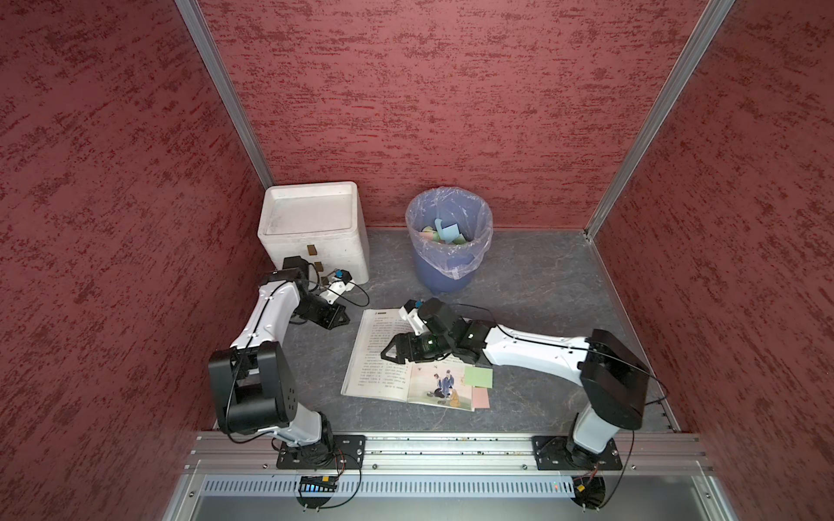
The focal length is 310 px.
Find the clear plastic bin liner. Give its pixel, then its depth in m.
(465, 211), 0.992 m
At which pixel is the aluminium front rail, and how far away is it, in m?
(381, 452), 0.768 m
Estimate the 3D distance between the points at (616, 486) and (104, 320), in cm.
107.8
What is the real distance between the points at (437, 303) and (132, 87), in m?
0.717
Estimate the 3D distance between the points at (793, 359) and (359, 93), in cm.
111.1
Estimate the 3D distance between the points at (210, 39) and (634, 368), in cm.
113.6
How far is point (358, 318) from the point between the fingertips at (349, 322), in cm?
14.0
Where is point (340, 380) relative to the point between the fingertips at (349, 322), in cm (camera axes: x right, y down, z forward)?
-2.7, 16.1, 1.3
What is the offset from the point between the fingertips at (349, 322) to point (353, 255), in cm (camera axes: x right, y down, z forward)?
-0.8, -18.2, 9.1
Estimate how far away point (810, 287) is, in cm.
55.4
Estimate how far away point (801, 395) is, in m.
0.567
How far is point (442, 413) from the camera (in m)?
0.813
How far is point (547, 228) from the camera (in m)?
1.262
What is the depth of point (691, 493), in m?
0.720
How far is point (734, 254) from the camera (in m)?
0.690
